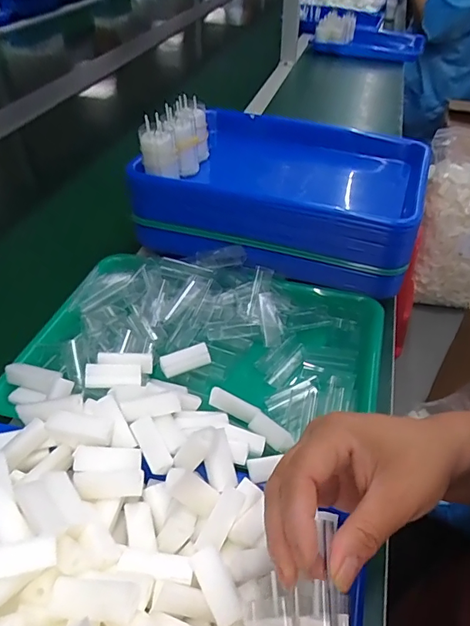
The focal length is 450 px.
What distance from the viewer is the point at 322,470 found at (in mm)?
208

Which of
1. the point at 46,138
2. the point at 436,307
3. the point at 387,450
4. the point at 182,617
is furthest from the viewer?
the point at 46,138

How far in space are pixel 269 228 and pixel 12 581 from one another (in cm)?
39.2

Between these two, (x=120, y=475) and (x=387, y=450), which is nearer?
(x=387, y=450)

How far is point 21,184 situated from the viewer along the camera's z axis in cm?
195.5

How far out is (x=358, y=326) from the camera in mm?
515

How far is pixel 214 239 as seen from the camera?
54.4cm

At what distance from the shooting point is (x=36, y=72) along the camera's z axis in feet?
5.312

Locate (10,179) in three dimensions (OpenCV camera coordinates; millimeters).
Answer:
(-872, -507, 1924)

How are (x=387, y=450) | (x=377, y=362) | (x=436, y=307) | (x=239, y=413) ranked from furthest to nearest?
(x=436, y=307), (x=377, y=362), (x=239, y=413), (x=387, y=450)

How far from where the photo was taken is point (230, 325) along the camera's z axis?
0.468 m

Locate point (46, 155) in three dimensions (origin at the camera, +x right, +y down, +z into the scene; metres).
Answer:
(-0.733, -0.603, 1.936)

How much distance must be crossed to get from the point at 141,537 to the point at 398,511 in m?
0.180

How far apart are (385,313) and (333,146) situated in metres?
0.274

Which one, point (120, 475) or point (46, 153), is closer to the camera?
point (120, 475)

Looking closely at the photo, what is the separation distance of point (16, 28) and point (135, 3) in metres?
0.847

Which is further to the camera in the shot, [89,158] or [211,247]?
[89,158]

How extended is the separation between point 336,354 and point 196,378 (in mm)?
146

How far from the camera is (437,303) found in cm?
166.8

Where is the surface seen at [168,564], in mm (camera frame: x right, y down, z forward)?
(-42, 160, 273)

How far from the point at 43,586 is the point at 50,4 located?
81.17 inches

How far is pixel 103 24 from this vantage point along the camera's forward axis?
222.4 centimetres

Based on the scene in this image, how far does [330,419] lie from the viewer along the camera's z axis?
0.234 m
